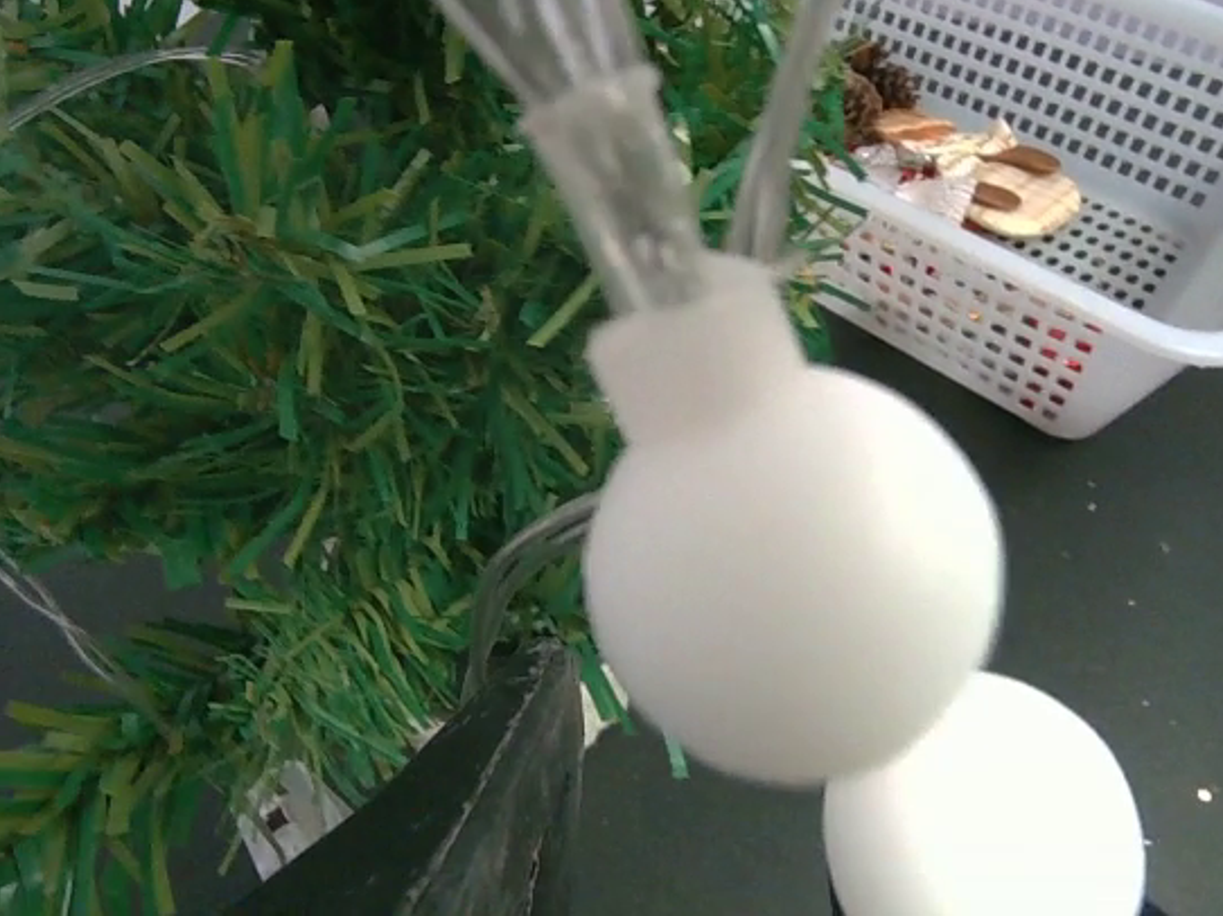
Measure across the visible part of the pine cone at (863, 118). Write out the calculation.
Real size ≈ 3.7 cm
Opposite edges: (863, 77), (863, 143)
Apparent size = 143 - 77 = 66 px
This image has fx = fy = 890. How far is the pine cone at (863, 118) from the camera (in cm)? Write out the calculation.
Distance = focal length · real size / apparent size = 890 · 3.7 / 66 = 49.9 cm
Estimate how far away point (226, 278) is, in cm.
10.1
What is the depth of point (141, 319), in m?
0.117
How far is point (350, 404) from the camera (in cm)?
11.4
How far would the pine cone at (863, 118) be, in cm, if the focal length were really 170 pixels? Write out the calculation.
Distance = focal length · real size / apparent size = 170 · 3.7 / 66 = 9.5 cm
